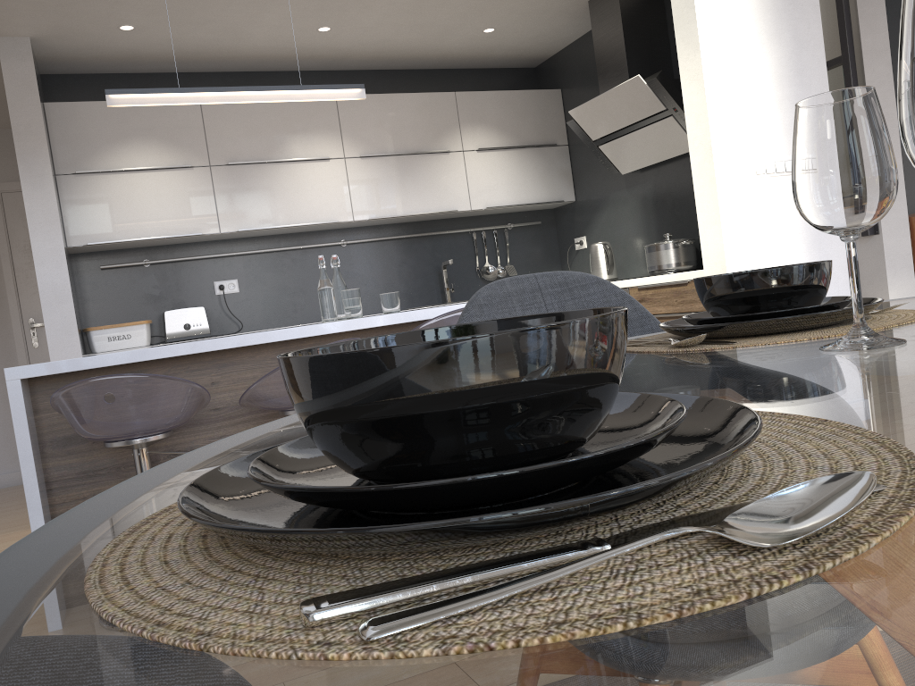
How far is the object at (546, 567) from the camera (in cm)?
37.2
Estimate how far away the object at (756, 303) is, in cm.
97.6
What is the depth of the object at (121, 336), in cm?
463.7
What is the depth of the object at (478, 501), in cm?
36.9
